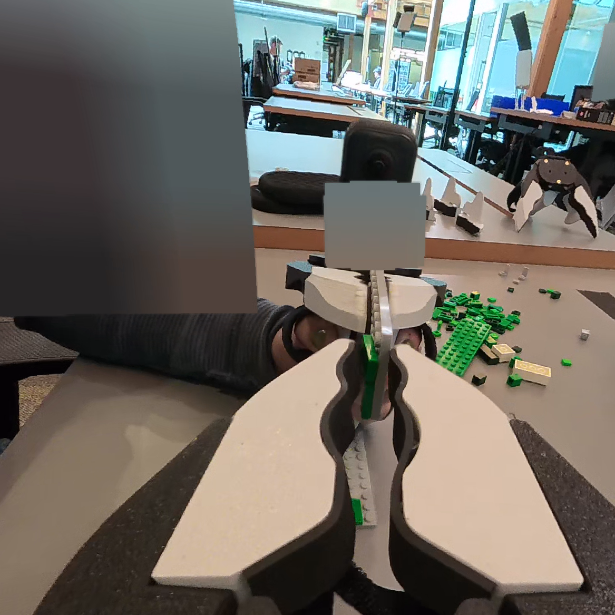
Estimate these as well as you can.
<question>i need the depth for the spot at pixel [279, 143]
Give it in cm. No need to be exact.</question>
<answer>146</answer>
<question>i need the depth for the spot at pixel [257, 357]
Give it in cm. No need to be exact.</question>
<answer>32</answer>
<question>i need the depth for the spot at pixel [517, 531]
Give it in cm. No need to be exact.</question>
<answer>6</answer>
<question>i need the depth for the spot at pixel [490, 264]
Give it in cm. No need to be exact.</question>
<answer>64</answer>
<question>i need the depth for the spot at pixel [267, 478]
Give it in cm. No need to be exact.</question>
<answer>8</answer>
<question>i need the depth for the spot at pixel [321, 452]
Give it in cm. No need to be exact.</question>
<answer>8</answer>
